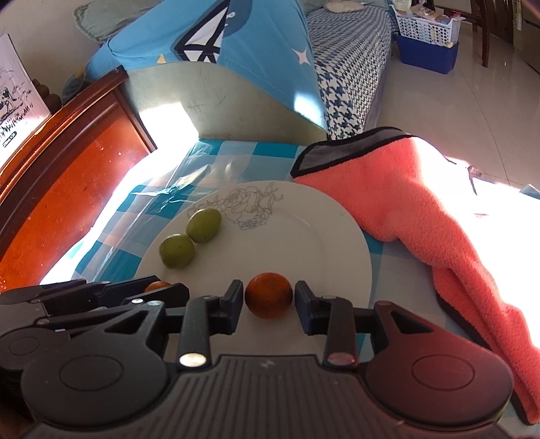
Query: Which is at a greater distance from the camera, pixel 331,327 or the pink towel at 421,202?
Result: pink towel at 421,202
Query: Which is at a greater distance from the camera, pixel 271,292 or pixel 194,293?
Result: pixel 194,293
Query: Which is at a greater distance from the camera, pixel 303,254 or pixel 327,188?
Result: pixel 327,188
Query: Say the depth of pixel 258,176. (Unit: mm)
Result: 287
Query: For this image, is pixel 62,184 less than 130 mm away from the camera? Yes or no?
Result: No.
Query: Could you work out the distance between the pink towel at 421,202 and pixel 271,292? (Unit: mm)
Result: 126
